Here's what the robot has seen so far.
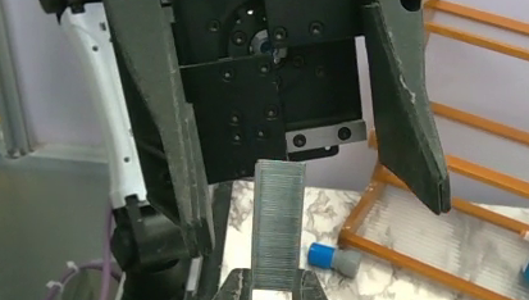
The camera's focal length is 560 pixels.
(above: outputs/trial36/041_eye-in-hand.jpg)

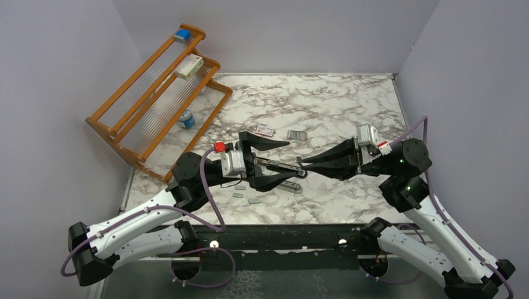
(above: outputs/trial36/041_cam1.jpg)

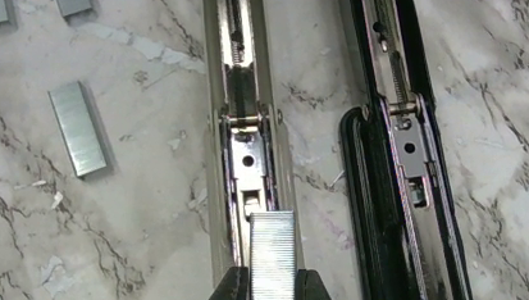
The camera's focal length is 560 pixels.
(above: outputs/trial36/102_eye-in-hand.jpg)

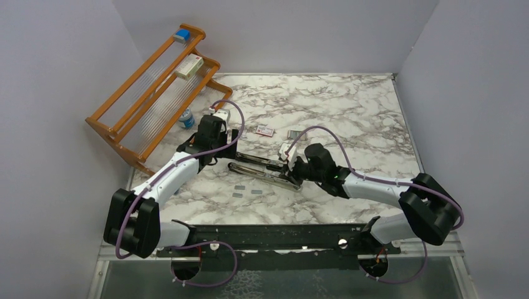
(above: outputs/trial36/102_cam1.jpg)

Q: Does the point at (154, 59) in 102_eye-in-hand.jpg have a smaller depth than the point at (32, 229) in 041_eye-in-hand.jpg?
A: yes
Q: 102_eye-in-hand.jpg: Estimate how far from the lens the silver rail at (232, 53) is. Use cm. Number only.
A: 20.1
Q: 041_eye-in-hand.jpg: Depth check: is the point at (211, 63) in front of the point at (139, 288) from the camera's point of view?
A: yes
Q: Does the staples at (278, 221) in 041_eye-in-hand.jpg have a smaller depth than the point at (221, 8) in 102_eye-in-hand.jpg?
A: yes
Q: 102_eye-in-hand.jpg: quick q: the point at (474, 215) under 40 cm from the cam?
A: yes
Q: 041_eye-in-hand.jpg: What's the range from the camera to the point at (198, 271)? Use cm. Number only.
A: 66.7
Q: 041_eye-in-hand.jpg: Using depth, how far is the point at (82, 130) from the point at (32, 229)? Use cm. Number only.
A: 19.5
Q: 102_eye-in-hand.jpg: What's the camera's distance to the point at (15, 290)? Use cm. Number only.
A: 20.7
